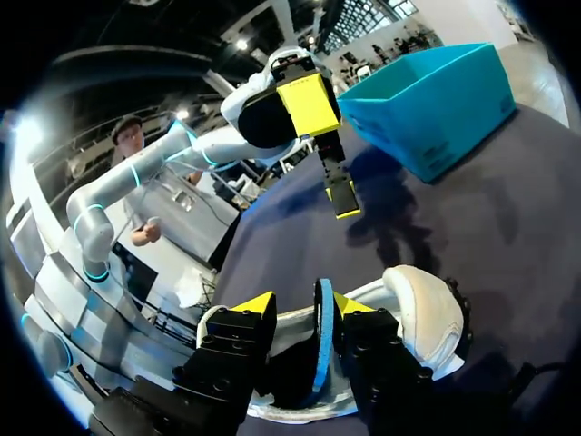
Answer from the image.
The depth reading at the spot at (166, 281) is 222.3 centimetres.
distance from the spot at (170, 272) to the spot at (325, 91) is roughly 315.5 centimetres
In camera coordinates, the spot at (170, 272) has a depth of 234.3 centimetres.
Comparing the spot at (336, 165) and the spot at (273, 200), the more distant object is the spot at (273, 200).
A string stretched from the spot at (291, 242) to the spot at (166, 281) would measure 282.7 centimetres.
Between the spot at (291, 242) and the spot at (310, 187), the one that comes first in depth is the spot at (291, 242).
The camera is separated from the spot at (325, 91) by 8.9 centimetres.
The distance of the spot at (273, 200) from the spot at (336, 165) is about 54.3 centimetres.
